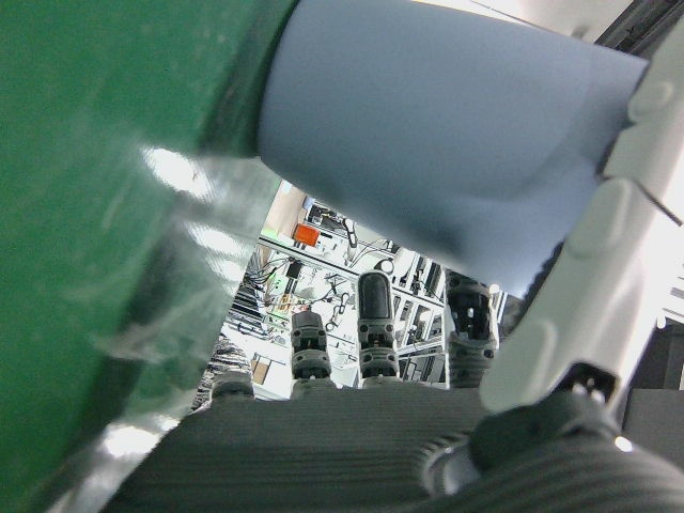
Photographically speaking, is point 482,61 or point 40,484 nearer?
point 40,484

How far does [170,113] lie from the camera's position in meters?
0.077

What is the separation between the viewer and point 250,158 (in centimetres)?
14.6

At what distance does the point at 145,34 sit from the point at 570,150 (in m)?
0.088

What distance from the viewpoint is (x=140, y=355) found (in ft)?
0.365

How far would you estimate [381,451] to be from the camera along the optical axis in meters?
0.084

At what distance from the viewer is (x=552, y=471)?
66 millimetres

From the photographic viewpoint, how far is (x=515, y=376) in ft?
0.251

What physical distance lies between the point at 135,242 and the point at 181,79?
2.8cm

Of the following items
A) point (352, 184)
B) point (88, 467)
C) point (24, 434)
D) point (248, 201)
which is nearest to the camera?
point (24, 434)

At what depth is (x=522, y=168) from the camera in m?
0.112

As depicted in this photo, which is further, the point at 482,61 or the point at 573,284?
the point at 482,61

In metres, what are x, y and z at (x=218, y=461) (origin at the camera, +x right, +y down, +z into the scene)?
(-0.021, 0.034, 0.085)

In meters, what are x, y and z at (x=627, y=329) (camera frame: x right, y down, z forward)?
(0.042, 0.010, 0.073)

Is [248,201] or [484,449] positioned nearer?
[484,449]

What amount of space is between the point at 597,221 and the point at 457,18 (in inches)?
2.76

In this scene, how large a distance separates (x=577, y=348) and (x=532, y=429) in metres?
0.013

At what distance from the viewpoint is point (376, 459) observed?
0.082m

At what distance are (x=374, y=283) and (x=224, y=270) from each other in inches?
3.05

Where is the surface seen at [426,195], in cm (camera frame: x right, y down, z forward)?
(2.1, -1.6, 12.3)

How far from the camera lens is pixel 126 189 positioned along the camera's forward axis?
0.072 m

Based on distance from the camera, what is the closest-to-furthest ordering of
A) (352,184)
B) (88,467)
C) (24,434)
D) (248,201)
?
(24,434), (88,467), (352,184), (248,201)
